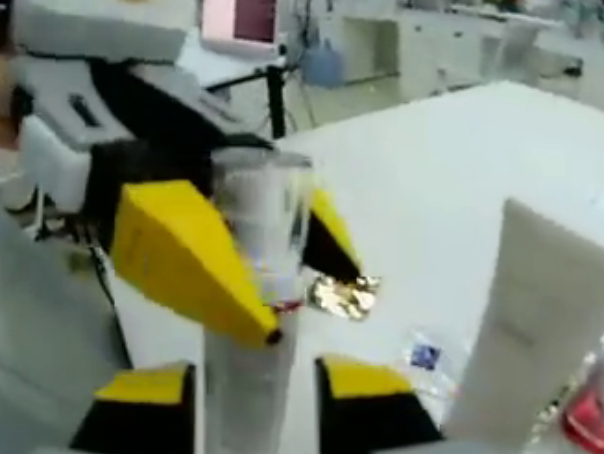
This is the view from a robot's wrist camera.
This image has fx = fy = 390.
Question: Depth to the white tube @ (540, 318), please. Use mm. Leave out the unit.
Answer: 123

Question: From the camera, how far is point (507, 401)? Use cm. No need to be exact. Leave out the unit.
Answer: 14

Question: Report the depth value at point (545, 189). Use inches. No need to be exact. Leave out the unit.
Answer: 19

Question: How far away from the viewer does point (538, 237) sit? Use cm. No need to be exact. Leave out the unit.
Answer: 12

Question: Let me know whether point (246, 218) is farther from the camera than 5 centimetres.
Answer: yes

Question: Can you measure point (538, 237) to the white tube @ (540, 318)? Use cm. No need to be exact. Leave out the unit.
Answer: 3

